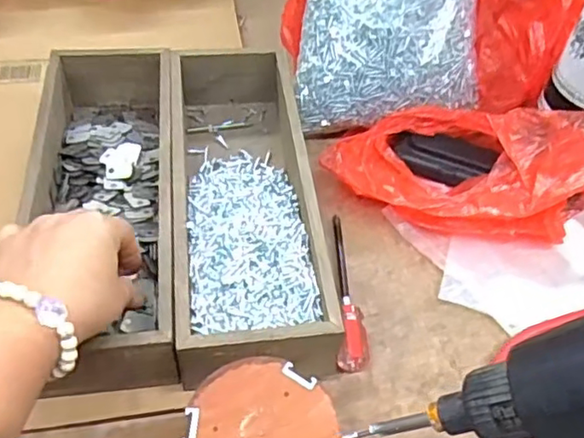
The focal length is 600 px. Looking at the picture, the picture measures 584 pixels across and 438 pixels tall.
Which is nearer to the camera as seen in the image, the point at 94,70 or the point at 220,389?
the point at 220,389

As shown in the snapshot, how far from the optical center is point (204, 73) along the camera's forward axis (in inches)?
20.91

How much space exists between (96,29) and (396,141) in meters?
0.33

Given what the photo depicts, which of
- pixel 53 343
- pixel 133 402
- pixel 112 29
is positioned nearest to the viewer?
pixel 53 343

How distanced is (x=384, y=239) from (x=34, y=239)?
0.28 m

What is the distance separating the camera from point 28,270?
307 millimetres

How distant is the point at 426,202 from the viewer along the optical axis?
480mm

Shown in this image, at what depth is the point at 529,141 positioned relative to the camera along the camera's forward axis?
18.77 inches

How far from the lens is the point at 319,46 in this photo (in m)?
0.53

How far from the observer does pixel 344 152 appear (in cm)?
50.8

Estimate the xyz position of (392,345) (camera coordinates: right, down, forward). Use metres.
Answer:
(0.073, 0.092, 0.435)

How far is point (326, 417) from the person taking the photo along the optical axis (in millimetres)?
301

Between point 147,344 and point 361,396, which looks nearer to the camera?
point 147,344

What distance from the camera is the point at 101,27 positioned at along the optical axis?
61.9 cm

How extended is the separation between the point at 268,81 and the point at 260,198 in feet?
0.47

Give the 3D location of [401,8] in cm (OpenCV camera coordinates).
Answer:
(9.3, -17.9, 51.0)

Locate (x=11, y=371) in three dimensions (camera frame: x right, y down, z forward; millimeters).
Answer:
(-122, 67, 262)

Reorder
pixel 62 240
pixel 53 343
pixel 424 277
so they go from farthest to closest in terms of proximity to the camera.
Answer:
pixel 424 277 > pixel 62 240 > pixel 53 343

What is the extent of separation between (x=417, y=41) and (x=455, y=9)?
0.05 meters

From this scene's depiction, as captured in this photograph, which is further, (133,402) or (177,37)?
(177,37)

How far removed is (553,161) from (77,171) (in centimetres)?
36.7

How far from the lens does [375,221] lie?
50.7 cm

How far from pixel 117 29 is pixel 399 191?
1.133 ft
